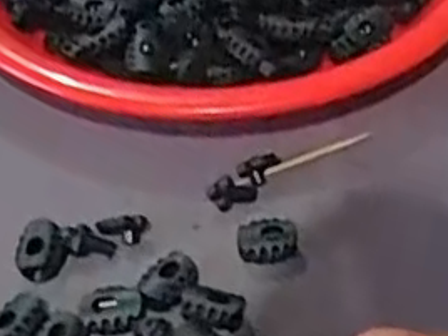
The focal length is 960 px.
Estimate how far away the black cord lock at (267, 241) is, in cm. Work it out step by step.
Endpoints: (236, 241), (298, 241)
True size ≈ 2.3 cm
Apparent size = 298 − 236 = 62 px
Depth = focal length × true size / apparent size = 960 × 2.3 / 62 = 35.6 cm
